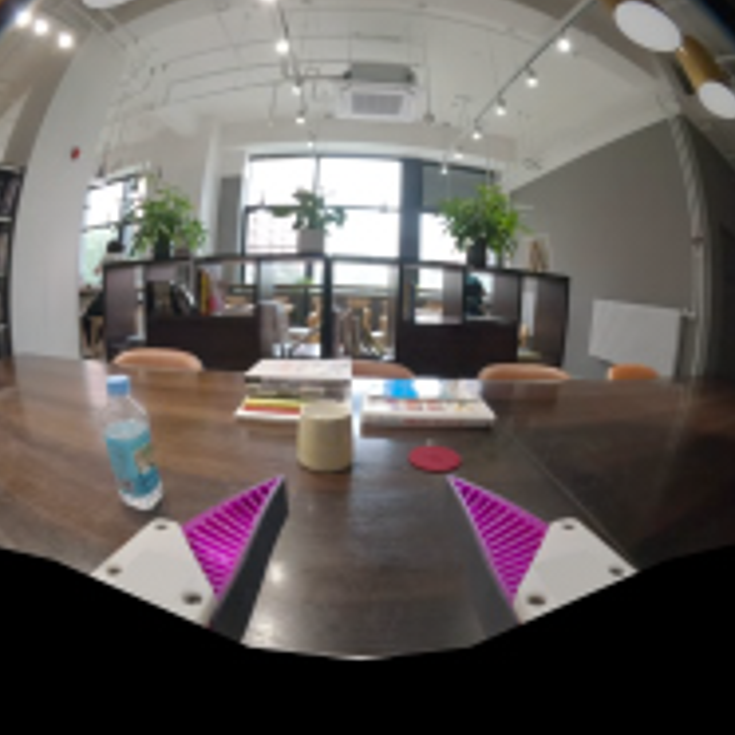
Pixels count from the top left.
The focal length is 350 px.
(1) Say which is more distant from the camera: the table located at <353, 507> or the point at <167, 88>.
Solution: The point at <167, 88>
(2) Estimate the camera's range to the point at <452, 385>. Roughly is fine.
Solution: 0.9 meters
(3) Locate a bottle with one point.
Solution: <128, 440>
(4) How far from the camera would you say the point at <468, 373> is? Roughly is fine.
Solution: 1.9 meters
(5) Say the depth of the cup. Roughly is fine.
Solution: 0.5 meters
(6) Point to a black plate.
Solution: I don't see the black plate anywhere in the frame.
